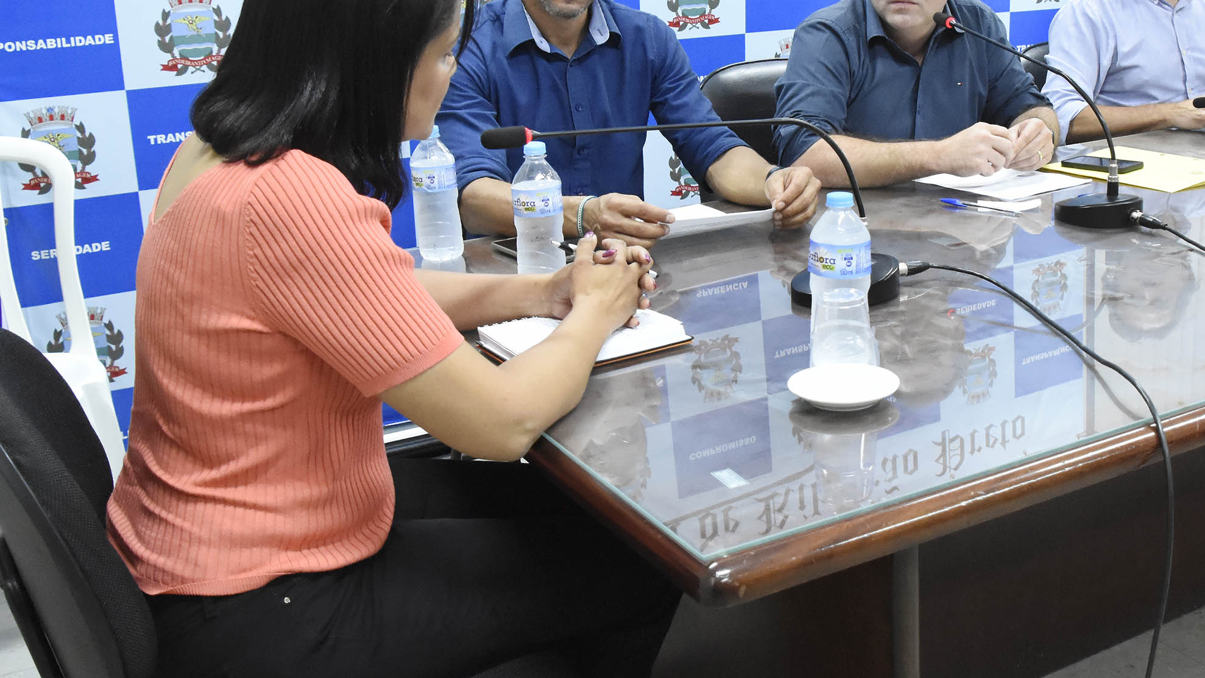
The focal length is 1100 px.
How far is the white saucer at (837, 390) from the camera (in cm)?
107.2
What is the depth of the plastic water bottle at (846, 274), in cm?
122.2
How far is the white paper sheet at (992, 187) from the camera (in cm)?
202.0
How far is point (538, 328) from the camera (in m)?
1.295
